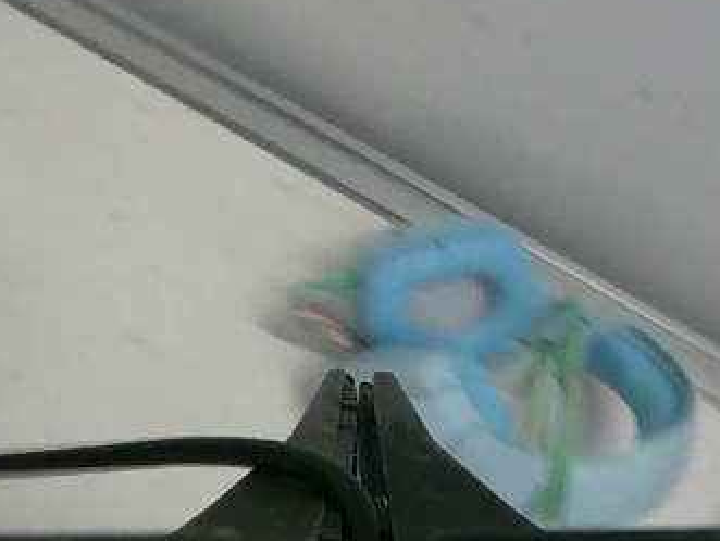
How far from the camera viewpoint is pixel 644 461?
42.7 centimetres

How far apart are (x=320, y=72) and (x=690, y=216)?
276 mm

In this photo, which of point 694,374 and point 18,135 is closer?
point 18,135

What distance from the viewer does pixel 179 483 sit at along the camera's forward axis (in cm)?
48.6

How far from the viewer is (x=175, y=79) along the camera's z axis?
2.014ft

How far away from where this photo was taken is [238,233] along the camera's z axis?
560 mm

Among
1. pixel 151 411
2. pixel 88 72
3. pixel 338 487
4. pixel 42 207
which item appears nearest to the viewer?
pixel 338 487

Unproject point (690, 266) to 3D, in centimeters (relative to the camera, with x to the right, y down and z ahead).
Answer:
(23.2, -0.3, 59.9)

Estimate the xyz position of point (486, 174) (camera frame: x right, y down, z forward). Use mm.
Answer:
(92, -70, 624)

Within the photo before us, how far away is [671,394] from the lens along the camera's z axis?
0.489 metres

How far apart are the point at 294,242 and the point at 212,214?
57mm

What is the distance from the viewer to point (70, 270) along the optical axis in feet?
1.719

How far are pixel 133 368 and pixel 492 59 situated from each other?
292 mm

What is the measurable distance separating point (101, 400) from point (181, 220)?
0.128 m

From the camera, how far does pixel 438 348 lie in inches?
17.82

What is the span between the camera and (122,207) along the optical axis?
1.805 ft

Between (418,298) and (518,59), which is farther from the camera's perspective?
(518,59)

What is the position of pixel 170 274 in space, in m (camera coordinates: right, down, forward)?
(-0.119, 0.003, 0.537)

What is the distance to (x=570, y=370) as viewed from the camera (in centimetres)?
54.8

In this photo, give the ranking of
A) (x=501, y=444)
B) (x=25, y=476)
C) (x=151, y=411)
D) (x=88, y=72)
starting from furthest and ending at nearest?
(x=88, y=72)
(x=151, y=411)
(x=25, y=476)
(x=501, y=444)

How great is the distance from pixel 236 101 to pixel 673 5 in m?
0.308

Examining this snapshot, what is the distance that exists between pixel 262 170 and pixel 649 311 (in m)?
0.304

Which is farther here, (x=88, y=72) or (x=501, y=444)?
(x=88, y=72)
